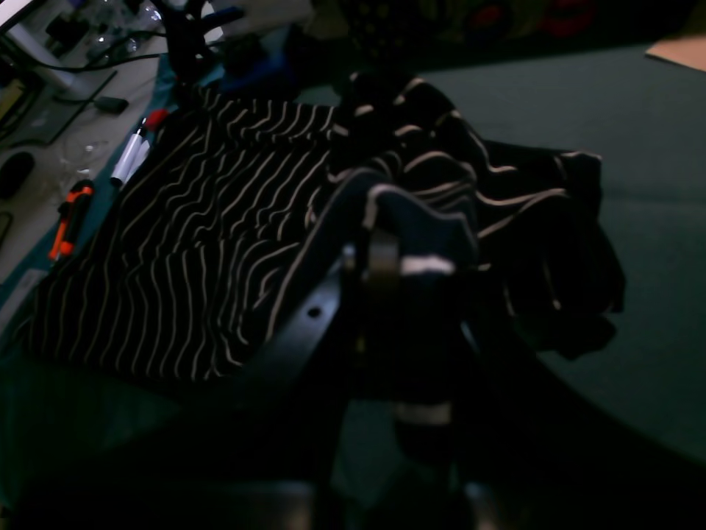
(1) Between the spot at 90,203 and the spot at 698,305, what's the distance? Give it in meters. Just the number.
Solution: 0.748
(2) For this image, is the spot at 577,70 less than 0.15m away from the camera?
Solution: no
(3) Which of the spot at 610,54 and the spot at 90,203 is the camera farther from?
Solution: spot at 90,203
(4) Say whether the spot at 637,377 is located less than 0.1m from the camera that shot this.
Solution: no
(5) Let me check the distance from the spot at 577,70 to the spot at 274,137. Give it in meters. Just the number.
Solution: 0.321
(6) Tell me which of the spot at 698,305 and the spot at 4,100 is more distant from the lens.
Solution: spot at 4,100
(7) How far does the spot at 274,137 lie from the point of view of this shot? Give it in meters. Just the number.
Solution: 0.479
